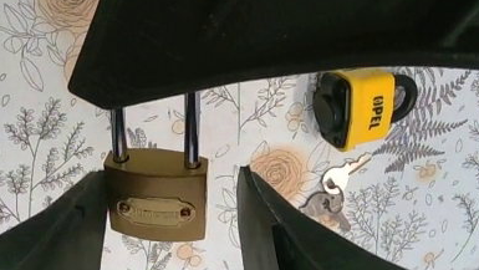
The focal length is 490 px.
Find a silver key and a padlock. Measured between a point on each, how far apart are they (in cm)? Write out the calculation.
Silver key: at (335, 177), depth ≈ 33.4 cm
Padlock: at (156, 187), depth ≈ 13.7 cm
Gap across the image ≈ 11.6 cm
Depth gap = 33.4 - 13.7 = 19.7 cm
Total distance = √(gap across the image² + depth gap²) = √(11.6² + 19.7²) = 22.9 cm
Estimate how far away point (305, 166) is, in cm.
32.8
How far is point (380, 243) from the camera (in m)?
0.36
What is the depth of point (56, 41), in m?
0.27
